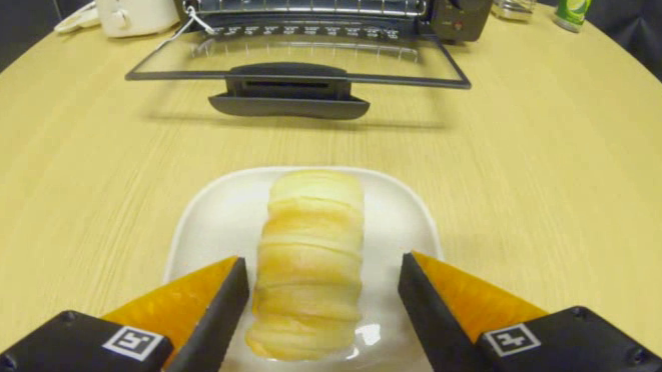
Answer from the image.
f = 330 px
A straight line from the bread roll at x=307, y=263 to the white plate at x=206, y=220 would be 2.9in long.
A straight line from the spot at x=166, y=277 to the spot at x=474, y=211 would be 7.1in long.
A straight line from the spot at x=95, y=55 to the spot at x=160, y=202 would be 11.9in long.
A straight line from the spot at x=245, y=201 to the spot at x=104, y=109 would be 7.3in long.
The z-distance from the camera to the bread roll at x=307, y=263 is 5.4in.
